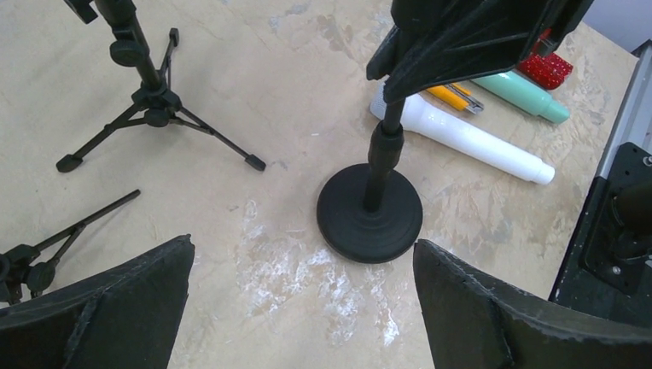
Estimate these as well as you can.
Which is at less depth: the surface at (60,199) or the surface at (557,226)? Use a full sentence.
Of the surface at (557,226) and the surface at (60,199), the one nearer the lens is the surface at (60,199).

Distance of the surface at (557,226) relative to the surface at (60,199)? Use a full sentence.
Between the surface at (60,199) and the surface at (557,226), the distance is 55.1 cm.

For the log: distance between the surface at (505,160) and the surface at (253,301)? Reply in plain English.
Straight-line distance, the surface at (505,160) to the surface at (253,301): 32.4 cm.

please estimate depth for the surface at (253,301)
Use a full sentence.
The depth at the surface at (253,301) is 35.6 cm.

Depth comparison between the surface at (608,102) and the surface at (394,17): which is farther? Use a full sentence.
Of the surface at (608,102) and the surface at (394,17), the one sitting further away is the surface at (608,102).

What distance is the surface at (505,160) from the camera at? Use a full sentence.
The estimated depth of the surface at (505,160) from the camera is 43.0 cm.

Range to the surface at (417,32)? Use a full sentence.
The estimated depth of the surface at (417,32) from the camera is 18.0 cm.

